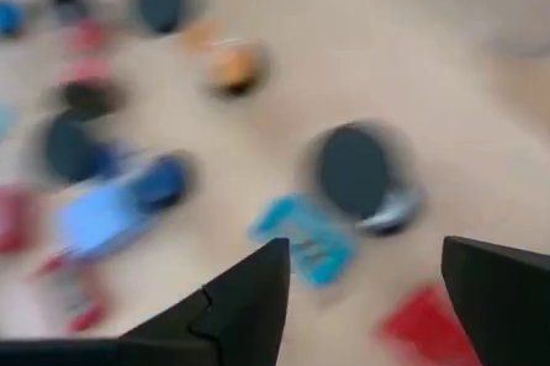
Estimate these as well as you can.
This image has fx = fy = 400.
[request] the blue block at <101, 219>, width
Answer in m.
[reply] Roughly 0.049 m.
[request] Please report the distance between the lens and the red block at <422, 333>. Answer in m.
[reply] Approximately 0.238 m.
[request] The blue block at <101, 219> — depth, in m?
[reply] 0.305 m, roughly.
